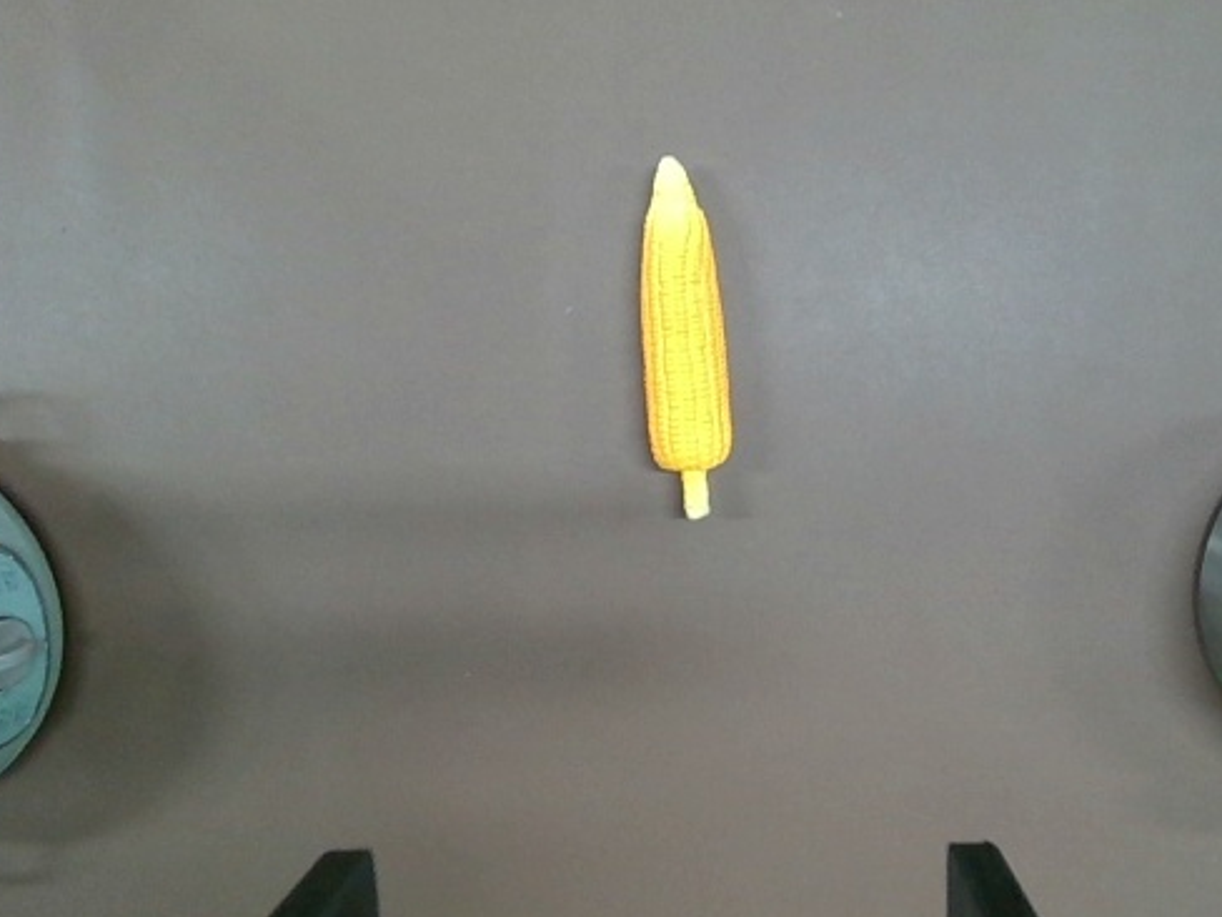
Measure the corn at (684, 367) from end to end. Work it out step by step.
True size: about 20.8 cm
Edge pixels: (671, 158), (695, 518)
Size in pixels = sqrt((695 - 671)^2 + (518 - 158)^2) = 361 px
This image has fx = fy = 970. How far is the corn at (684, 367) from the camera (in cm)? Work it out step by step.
Distance = focal length * true size / size in pixels = 970 * 20.8 / 361 = 55.9 cm
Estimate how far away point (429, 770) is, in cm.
63.1
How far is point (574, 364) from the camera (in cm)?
59.3
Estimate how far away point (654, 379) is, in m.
0.56
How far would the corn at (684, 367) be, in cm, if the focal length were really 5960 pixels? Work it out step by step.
Distance = focal length * true size / size in pixels = 5960 * 20.8 / 361 = 343.4 cm
